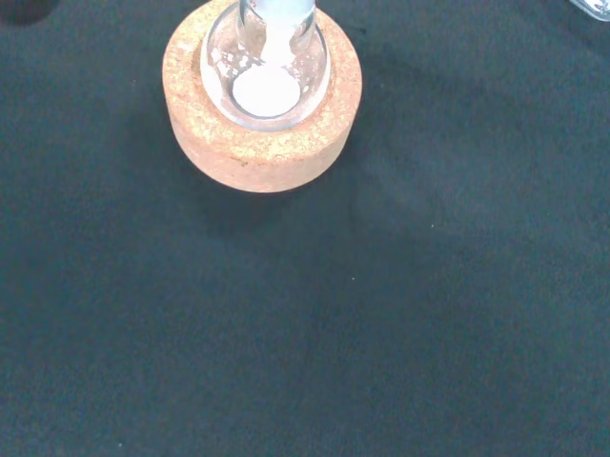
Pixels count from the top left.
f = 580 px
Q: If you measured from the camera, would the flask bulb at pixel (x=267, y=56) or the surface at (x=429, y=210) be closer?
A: flask bulb at pixel (x=267, y=56)
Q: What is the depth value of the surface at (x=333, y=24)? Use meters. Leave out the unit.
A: 0.236
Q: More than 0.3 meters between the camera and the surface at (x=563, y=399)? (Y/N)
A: N.
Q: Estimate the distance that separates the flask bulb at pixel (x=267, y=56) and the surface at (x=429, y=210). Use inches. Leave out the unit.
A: 3.7
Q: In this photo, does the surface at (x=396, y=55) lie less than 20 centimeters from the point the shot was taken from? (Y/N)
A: N.
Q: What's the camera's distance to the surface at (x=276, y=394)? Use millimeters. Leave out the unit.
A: 217
